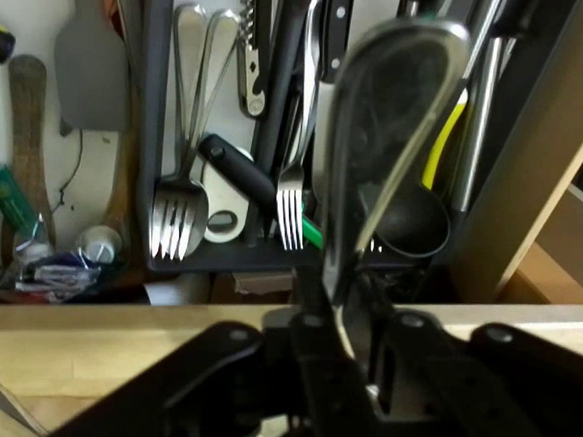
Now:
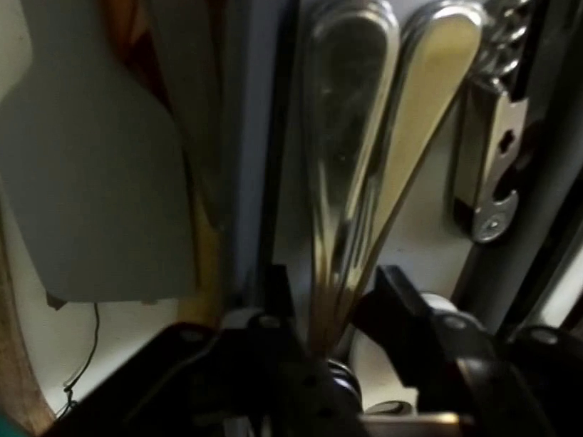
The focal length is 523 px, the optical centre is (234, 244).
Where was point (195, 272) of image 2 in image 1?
[130, 118]
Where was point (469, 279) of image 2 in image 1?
[256, 139]
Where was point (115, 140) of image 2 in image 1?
[102, 51]
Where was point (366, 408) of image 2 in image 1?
[213, 213]
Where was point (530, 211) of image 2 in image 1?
[272, 103]
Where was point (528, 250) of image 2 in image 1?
[274, 122]
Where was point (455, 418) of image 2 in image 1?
on the gripper
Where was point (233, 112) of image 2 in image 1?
[147, 41]
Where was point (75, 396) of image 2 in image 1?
[65, 196]
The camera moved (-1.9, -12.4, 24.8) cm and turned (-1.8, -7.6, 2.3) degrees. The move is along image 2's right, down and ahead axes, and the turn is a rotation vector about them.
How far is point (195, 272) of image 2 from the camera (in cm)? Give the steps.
In image 1: (130, 118)
Lens distortion: small
With the camera's turn undone = (130, 118) rotated by (1.8, 7.6, -2.3) degrees = (195, 106)
Disparity in y = 106 - 272 = -166 px
Pixels from centre = 106 - 244 = -138 px
Depth = (focal length × move down - pixels from centre × move ahead) / disparity = (523 × (-12.4) - (-138) × 24.8) / (-166) = (-6485.2 - (-3422.4)) / (-166) = -3062.8 / (-166) = 18.5 cm
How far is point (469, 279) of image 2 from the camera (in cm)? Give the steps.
In image 1: (256, 139)
Lens distortion: small
With the camera's turn undone = (256, 139) rotated by (1.8, 7.6, -2.3) degrees = (322, 118)
Disparity in y = 118 - 279 = -161 px
Pixels from centre = 118 - 244 = -126 px
Depth = (focal length × move down - pixels from centre × move ahead) / disparity = (523 × (-12.4) - (-126) × 24.8) / (-161) = (-6485.2 - (-3124.8)) / (-161) = -3360.4 / (-161) = 20.9 cm
